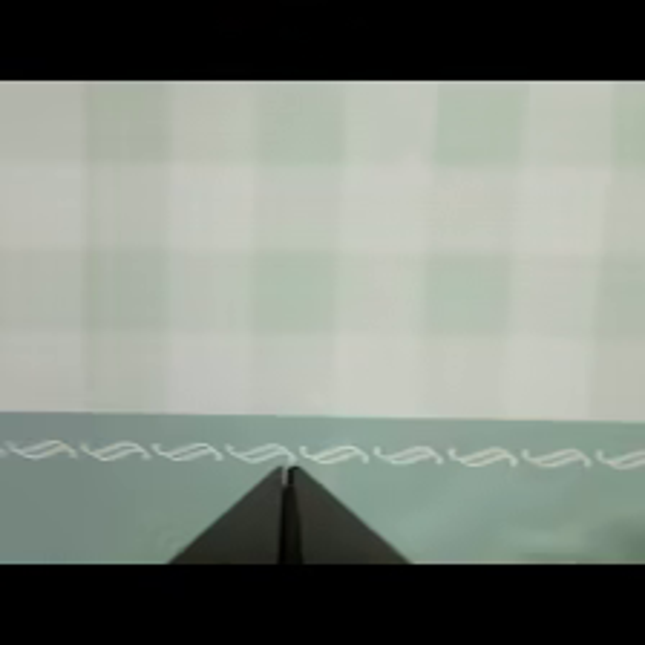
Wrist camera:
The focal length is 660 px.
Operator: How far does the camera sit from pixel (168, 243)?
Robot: About 31.5cm
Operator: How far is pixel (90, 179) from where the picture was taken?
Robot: About 31.3cm
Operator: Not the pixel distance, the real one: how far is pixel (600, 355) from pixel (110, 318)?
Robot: About 23.7cm
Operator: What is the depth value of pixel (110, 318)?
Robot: About 31.9cm
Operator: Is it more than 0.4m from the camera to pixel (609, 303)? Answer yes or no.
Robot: No
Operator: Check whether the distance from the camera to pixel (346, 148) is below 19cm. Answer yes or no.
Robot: No
